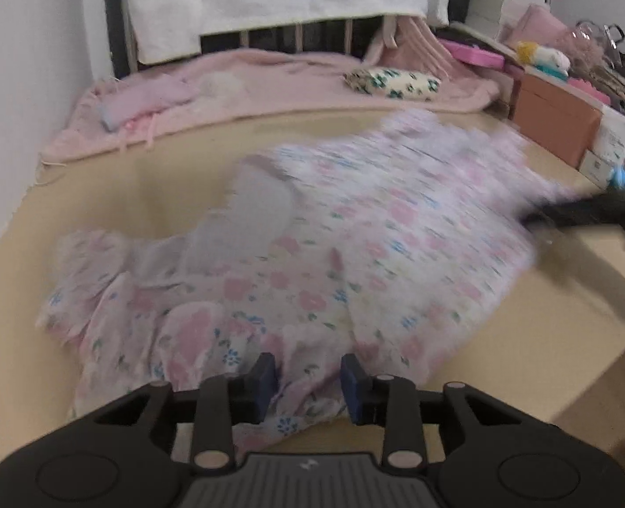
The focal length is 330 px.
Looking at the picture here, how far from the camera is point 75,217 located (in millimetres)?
278

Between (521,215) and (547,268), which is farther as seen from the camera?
(521,215)

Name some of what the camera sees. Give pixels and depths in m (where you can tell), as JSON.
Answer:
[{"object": "floral pouch", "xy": [393, 82], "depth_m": 0.515}, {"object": "pink blanket", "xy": [239, 85], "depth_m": 0.480}, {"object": "white cloth", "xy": [275, 1]}, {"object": "beige table", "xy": [142, 187], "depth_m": 0.313}]

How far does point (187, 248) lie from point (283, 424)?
14.2cm

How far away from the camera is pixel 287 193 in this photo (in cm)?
26.2

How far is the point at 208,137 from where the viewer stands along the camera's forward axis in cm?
40.6

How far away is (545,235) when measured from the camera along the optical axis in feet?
0.832

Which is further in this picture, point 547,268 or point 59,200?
point 59,200

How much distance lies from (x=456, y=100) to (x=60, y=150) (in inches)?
28.35

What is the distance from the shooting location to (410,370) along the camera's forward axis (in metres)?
0.156

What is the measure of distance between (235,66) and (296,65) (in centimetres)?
13.3

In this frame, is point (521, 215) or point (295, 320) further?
point (521, 215)

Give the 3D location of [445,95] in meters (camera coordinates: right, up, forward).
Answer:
(0.274, 0.336, 0.594)

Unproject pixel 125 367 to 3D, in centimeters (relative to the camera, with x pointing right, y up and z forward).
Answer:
(-9.6, -5.6, 14.2)

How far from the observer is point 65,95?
0.460m

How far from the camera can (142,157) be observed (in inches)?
14.57

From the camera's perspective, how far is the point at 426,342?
0.558 ft

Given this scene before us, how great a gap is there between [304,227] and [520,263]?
177mm
